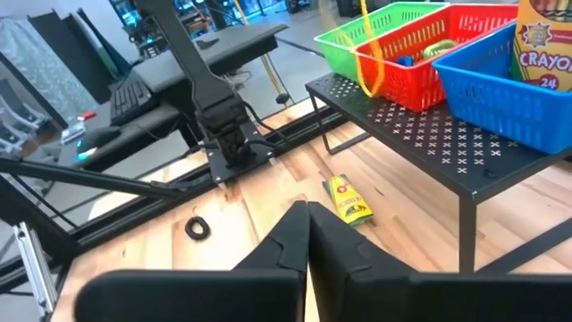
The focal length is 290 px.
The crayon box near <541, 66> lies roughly 10.4 inches from the fingertips.
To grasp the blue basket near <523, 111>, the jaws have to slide right.
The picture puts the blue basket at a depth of 7.8 inches.
